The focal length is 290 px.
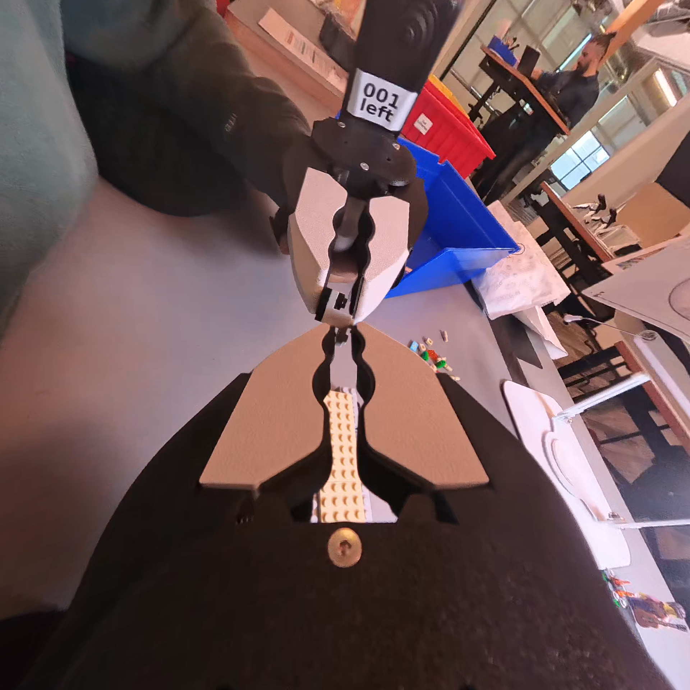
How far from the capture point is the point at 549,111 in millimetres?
2486

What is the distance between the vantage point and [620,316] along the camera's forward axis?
1.173ft

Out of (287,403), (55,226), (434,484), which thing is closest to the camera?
(434,484)

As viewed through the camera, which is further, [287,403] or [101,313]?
[101,313]

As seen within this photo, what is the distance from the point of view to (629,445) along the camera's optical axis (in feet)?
8.744

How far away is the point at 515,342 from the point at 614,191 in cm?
517.6

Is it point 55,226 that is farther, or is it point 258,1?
point 258,1

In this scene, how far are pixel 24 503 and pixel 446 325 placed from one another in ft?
1.400

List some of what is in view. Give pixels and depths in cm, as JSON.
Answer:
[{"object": "crumpled white bag", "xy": [523, 261], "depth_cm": 51.4}, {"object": "tan studded plate", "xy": [341, 459], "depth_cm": 20.2}]

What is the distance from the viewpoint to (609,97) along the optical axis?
418.3 centimetres

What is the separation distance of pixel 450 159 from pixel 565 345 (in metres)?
3.205

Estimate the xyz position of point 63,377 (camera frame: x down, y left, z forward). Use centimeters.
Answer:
(1.8, 15.3, 15.8)

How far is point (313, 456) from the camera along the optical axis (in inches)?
2.74

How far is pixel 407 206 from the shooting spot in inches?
7.25

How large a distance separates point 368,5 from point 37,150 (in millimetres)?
172

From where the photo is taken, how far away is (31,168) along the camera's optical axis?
0.133 m

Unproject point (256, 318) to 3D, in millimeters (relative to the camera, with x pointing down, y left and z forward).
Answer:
(-23, 76, 248)

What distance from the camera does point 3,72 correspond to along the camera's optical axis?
0.392 ft
